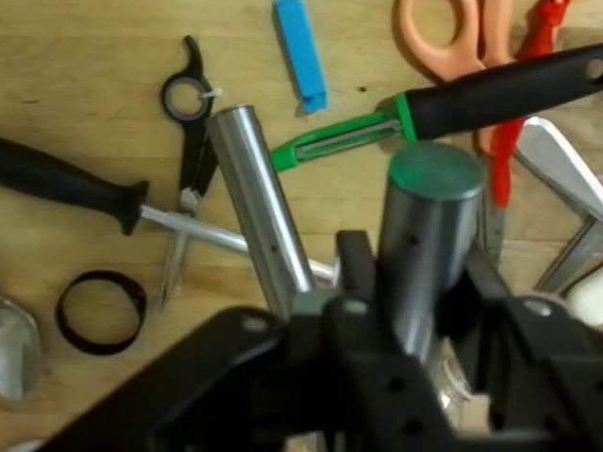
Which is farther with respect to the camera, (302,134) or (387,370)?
(302,134)

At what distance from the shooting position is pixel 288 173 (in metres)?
0.41

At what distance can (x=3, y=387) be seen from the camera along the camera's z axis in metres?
0.44

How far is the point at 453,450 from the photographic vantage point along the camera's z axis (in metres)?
0.09

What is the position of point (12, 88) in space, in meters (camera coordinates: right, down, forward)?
(-0.164, -0.078, 0.387)

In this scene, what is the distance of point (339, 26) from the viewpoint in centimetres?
37.5

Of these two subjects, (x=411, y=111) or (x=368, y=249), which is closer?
(x=368, y=249)

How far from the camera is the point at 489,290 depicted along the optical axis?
0.460 feet

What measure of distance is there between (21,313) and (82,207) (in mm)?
91

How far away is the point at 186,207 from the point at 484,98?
178 mm

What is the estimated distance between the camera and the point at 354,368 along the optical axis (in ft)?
0.34

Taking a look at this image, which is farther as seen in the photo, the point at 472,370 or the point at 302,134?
the point at 302,134

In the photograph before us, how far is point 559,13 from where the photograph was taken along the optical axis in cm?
35.8

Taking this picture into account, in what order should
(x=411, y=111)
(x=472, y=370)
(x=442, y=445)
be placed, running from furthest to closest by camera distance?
(x=411, y=111)
(x=472, y=370)
(x=442, y=445)

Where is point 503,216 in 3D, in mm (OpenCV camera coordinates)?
(118, -6, 412)

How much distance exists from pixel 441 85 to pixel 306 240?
12.2cm

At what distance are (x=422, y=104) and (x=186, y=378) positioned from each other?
0.28 meters

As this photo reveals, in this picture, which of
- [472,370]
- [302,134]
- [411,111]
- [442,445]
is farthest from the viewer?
[302,134]

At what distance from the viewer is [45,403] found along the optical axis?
18.56 inches

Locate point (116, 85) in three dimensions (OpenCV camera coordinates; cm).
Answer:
(-10.5, -8.0, 38.7)

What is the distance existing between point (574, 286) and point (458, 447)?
37.5 centimetres

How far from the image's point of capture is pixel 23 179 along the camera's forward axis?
14.96 inches

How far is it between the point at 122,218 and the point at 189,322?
90 millimetres
